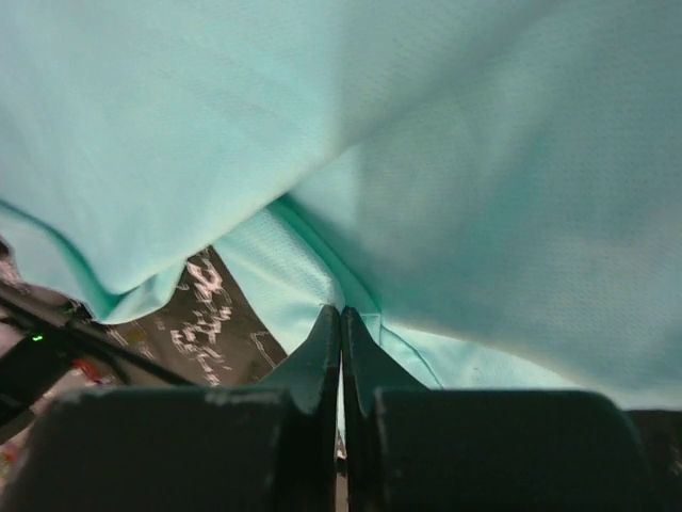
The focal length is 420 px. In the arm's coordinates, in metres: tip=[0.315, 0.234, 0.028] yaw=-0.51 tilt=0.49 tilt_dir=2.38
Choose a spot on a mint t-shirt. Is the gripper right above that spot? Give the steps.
Mint t-shirt: at (478, 160)
Where the gripper would land: (354, 293)
Gap right in the image ≈ 0.033 m
Gap up in the image ≈ 0.061 m
Image right, in the arm's axes = (cos(yaw), sin(yaw)) = (cos(-0.51), sin(-0.51)) = (0.873, -0.488)
Image up, in the arm's axes = (-sin(yaw), cos(yaw)) = (0.488, 0.873)
Move = gap right × image right + gap up × image up = 0.033 × (0.873, -0.488) + 0.061 × (0.488, 0.873) = (0.059, 0.037) m
Goal = tip + move = (0.315, 0.234) + (0.059, 0.037) = (0.374, 0.271) m
Length of the move = √(0.059² + 0.037²) = 0.070 m
Lined up (within 0.02 m)? 0.070 ≥ 0.02, so no
